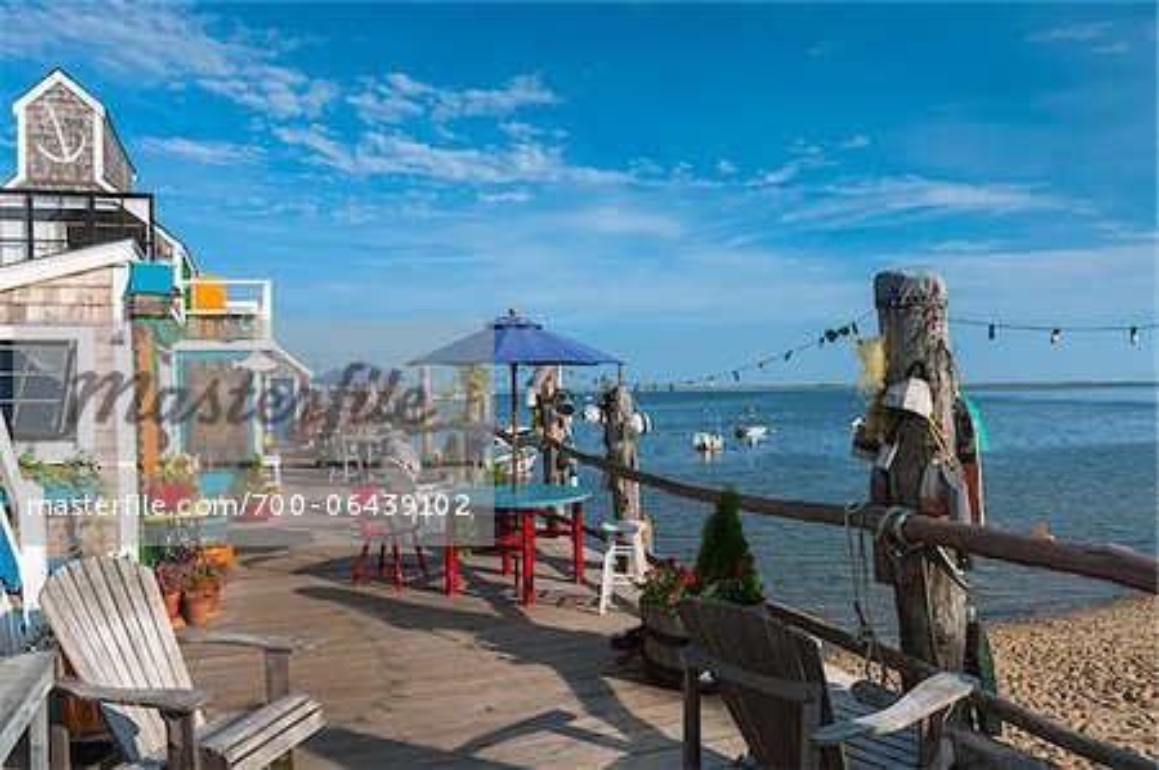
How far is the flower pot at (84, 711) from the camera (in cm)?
375.2
